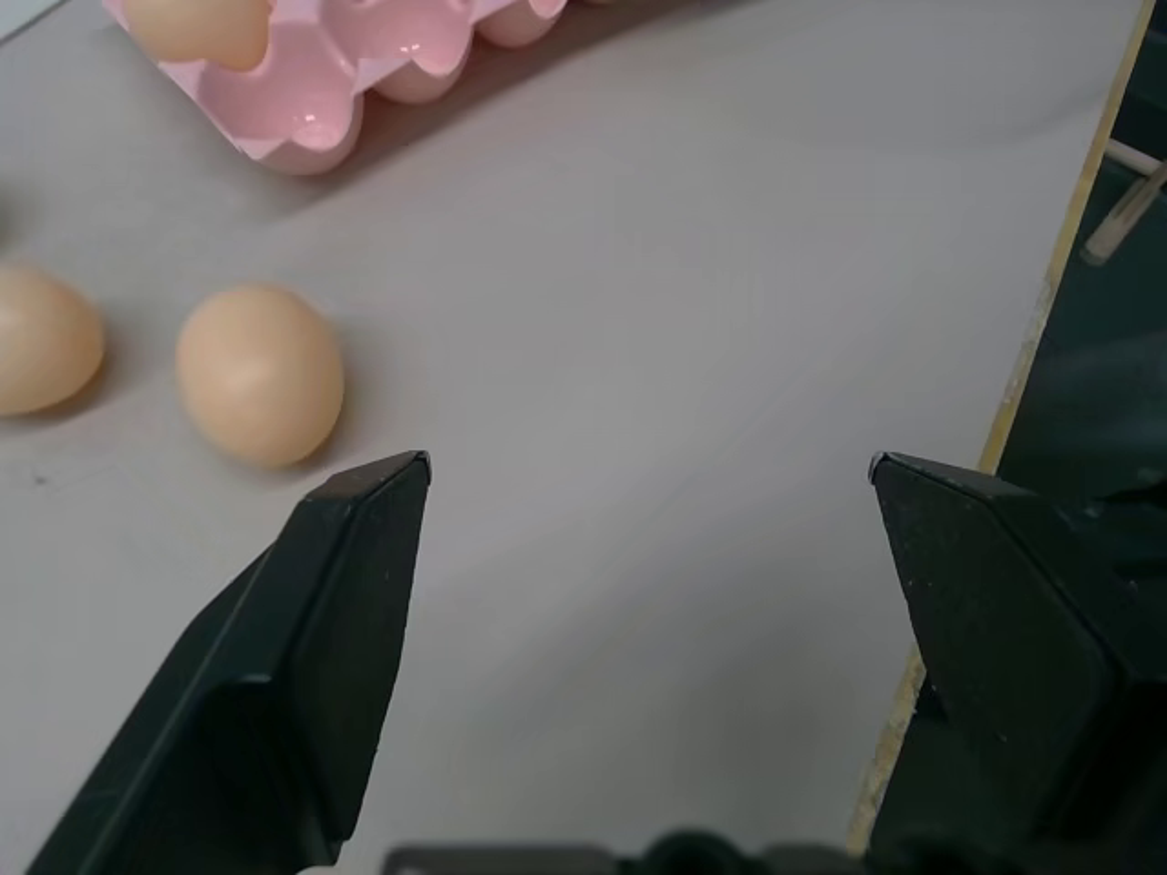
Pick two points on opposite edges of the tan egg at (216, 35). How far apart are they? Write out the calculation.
True size ≈ 4.0 cm
Endpoints: (134, 35), (267, 35)
Apparent size = 267 - 134 = 133 px
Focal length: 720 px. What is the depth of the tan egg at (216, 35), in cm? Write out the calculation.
Depth = focal length · true size / apparent size = 720 · 4.0 / 133 = 21.7 cm
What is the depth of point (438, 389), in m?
0.198
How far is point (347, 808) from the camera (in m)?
0.068
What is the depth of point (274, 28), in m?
0.229
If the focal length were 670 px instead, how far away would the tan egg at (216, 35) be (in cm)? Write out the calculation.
Depth = focal length · true size / apparent size = 670 · 4.0 / 133 = 20.2 cm
